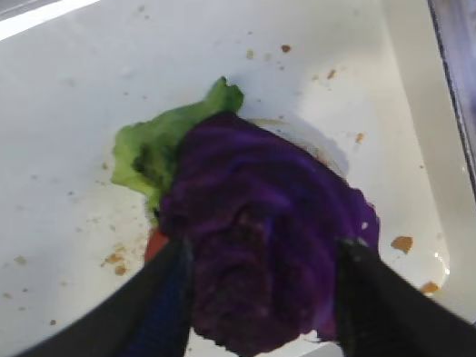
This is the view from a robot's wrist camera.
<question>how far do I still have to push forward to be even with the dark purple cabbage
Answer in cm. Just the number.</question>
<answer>3.8</answer>
